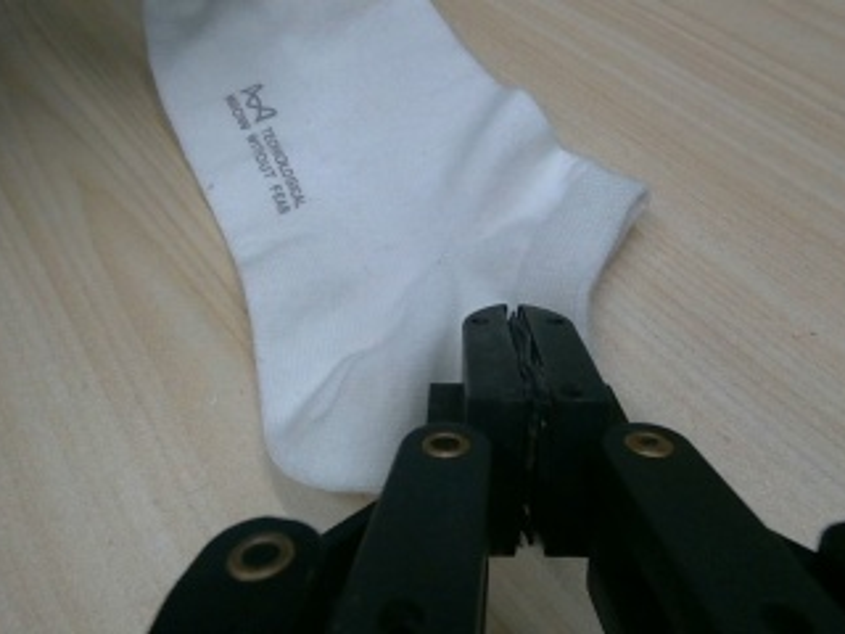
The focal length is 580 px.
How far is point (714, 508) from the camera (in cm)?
5.8
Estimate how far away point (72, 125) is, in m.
0.16
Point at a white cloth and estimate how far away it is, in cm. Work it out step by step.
Position in the image: (410, 207)
Endpoints: (234, 253), (567, 151)
Apparent span = √((567 - 234)² + (253 - 151)²) = 348 px
True span ≈ 7.9 cm
Depth = focal length × true span / apparent span = 580 × 7.9 / 348 = 13.2 cm
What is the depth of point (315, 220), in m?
0.12
